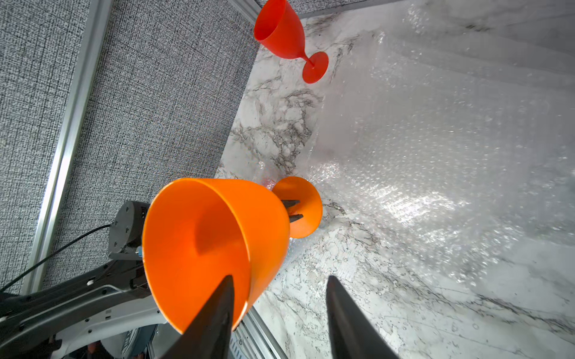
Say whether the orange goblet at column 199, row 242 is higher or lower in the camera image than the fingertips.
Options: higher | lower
higher
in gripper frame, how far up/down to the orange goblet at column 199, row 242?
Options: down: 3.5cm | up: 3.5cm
down: 3.5cm
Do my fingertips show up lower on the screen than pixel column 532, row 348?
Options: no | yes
no
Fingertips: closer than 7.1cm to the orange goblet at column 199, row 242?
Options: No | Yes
No
